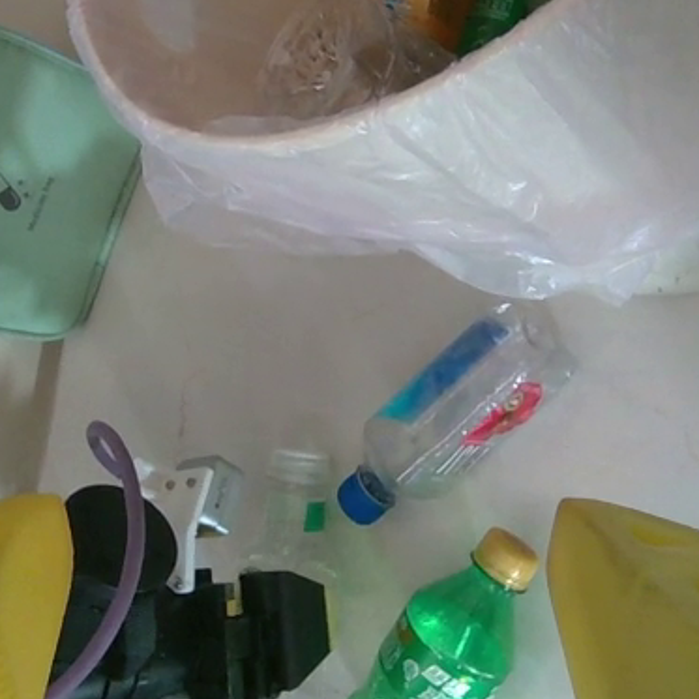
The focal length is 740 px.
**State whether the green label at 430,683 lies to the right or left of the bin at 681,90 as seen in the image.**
left

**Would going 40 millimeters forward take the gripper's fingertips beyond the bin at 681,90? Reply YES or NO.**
NO

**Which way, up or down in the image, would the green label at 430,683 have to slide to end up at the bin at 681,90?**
up

